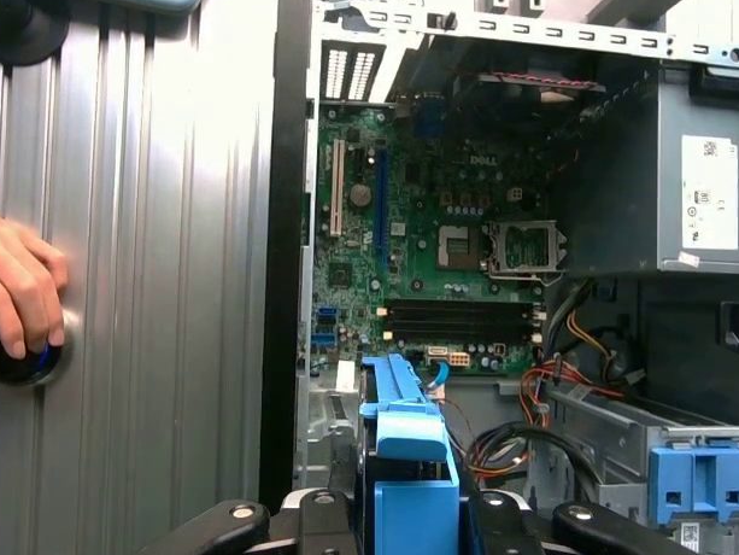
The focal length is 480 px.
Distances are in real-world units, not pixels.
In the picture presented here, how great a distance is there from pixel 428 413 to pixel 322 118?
13.97 inches

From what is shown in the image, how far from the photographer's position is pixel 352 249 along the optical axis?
434mm

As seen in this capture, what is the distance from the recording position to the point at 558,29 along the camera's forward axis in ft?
0.987

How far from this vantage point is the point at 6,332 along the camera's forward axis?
1.136 ft

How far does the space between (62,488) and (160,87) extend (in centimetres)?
37.0

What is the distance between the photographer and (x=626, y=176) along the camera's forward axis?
35.6 centimetres

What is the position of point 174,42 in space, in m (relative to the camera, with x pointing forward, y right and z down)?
(0.438, -0.181, -0.217)

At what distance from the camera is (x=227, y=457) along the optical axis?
0.433 metres

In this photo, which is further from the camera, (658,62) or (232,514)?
(658,62)

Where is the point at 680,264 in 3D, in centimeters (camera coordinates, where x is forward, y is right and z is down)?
(32.3, 21.2, -0.9)

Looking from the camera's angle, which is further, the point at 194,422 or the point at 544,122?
the point at 194,422

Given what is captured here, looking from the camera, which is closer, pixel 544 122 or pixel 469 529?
pixel 469 529

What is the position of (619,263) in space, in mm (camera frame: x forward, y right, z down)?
(360, 189, -10)

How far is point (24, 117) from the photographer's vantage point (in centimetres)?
42.1

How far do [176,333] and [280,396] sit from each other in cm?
20.6

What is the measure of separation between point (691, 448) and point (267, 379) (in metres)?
0.282

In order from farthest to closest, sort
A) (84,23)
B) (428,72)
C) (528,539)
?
(84,23) > (428,72) > (528,539)

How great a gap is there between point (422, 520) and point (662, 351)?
418 millimetres

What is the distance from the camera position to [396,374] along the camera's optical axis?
0.177 meters

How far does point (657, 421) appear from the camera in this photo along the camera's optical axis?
1.178ft

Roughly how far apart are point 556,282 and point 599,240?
0.291 ft

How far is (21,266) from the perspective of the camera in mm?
363

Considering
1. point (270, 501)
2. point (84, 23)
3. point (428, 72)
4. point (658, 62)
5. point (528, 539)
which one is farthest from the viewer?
point (84, 23)
